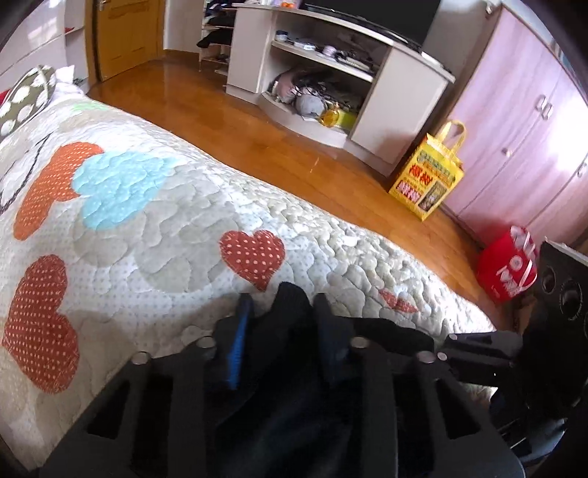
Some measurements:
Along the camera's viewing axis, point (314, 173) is 98.8 cm out.
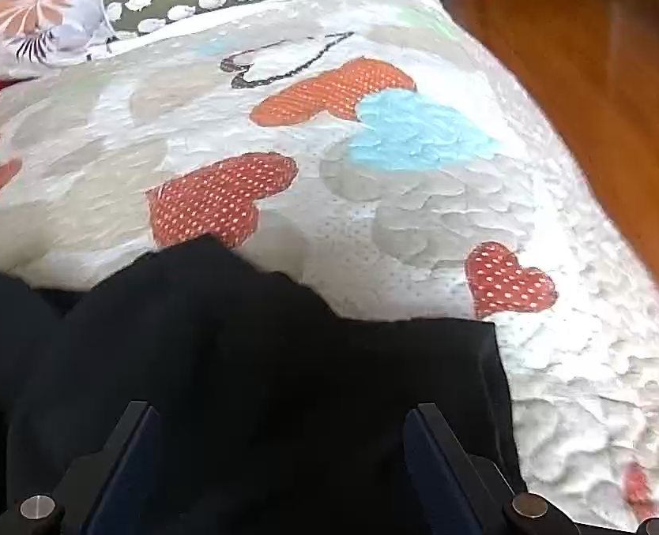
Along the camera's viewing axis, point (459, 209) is 23.6 cm out.
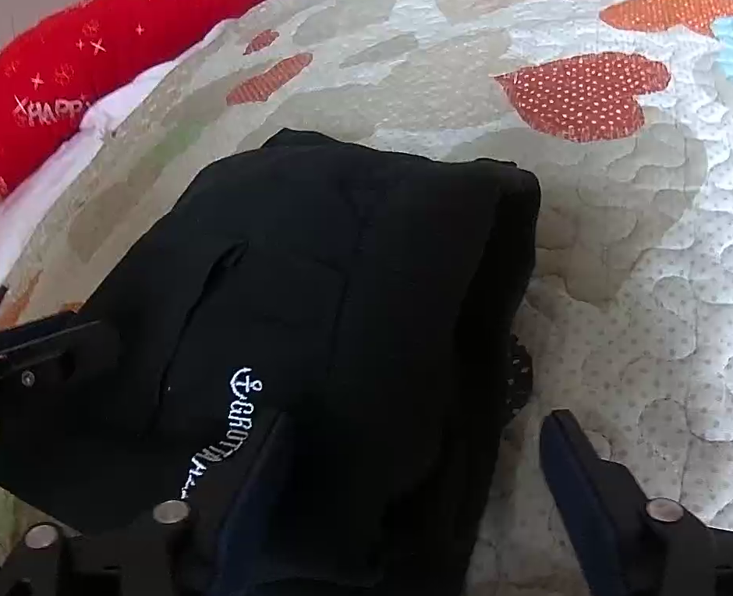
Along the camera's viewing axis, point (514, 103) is 22.9 cm out.
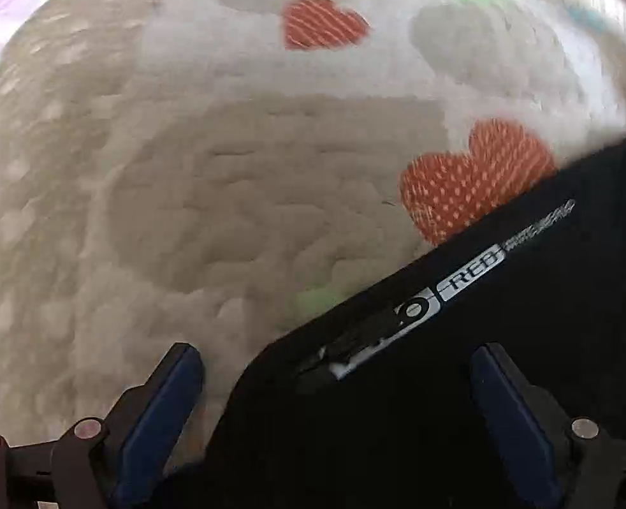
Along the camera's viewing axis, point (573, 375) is 11.8 cm out.
